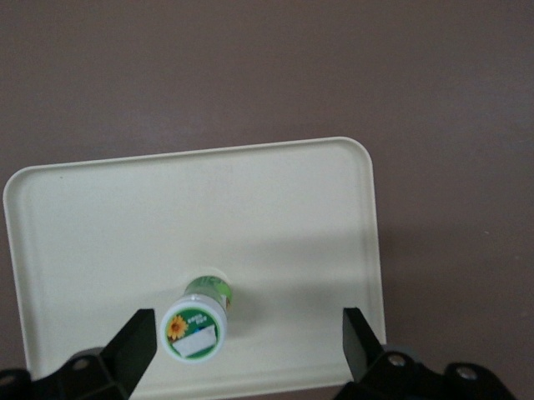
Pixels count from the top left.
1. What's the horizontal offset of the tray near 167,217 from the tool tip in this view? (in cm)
left 10.3 cm
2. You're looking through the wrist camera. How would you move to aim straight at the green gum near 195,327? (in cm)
left 5.4 cm; down 6.7 cm
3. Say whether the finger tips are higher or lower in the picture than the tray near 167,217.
lower
